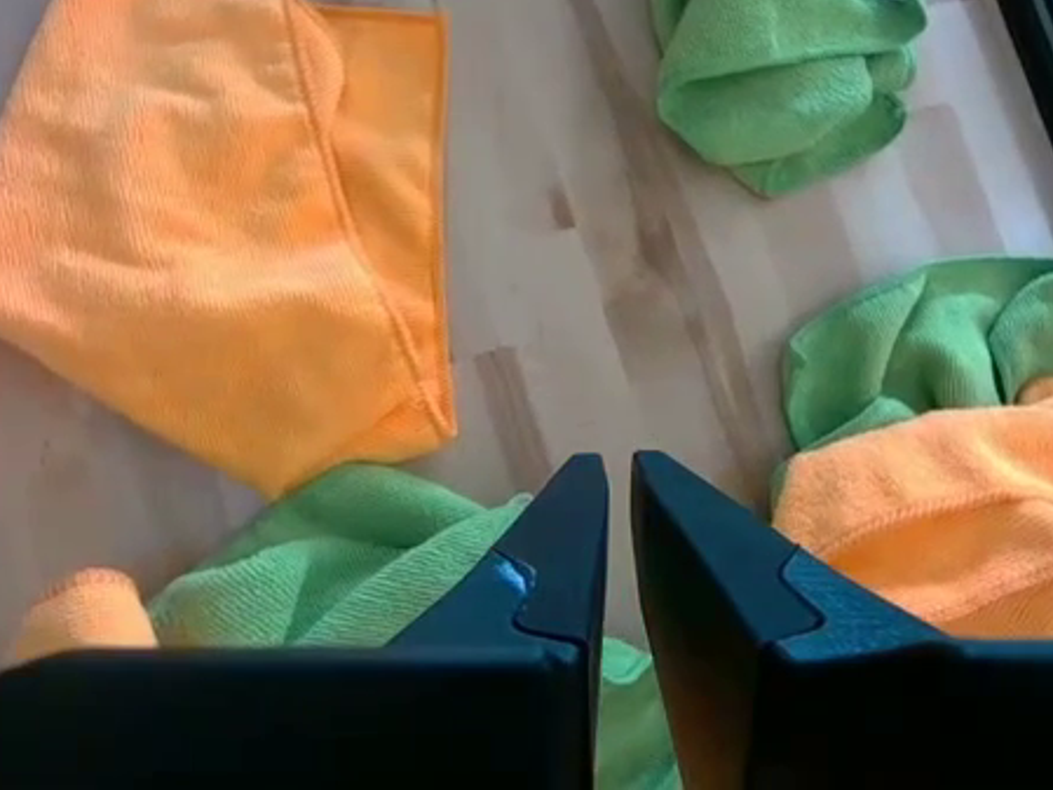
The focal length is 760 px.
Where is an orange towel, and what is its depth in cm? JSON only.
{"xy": [193, 252], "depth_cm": 29.0}
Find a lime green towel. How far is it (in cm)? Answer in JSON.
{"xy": [974, 324], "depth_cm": 36.9}
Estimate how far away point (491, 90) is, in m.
0.35
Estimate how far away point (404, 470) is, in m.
0.32
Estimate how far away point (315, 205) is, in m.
0.31
